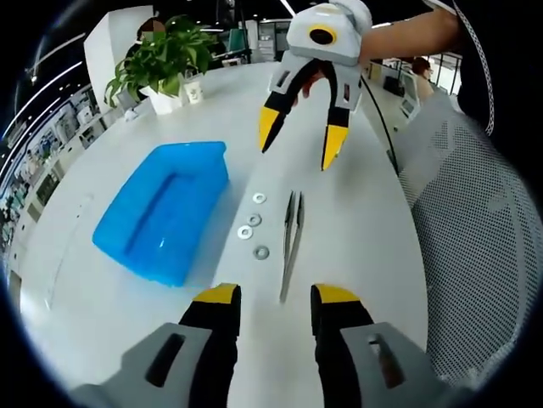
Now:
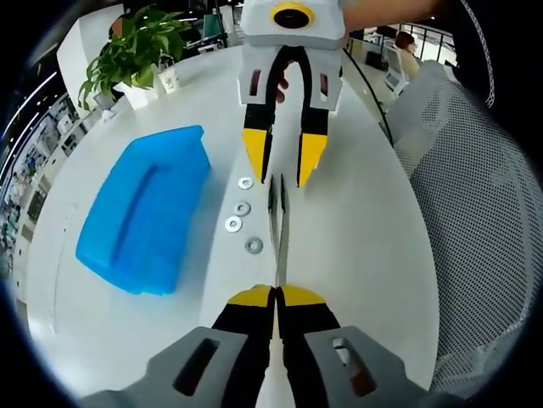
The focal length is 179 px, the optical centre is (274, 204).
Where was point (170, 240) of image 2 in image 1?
[187, 239]
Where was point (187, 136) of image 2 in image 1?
[209, 150]
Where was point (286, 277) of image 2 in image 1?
[286, 283]
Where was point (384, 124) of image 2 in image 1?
[391, 153]
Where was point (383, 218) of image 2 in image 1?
[380, 239]
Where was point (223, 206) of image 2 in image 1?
[237, 216]
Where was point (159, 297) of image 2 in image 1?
[167, 288]
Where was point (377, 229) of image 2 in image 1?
[372, 248]
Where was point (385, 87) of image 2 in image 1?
[401, 114]
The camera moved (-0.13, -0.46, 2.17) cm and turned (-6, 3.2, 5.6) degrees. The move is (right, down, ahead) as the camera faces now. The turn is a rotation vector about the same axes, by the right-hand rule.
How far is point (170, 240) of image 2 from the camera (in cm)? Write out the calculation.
In image 1: (187, 239)
Lens distortion: too large to triangulate
Depth by eye: about 12.8 cm
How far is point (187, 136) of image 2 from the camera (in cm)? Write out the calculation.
In image 1: (209, 150)
Lens distortion: too large to triangulate
Depth by eye: about 17.0 cm
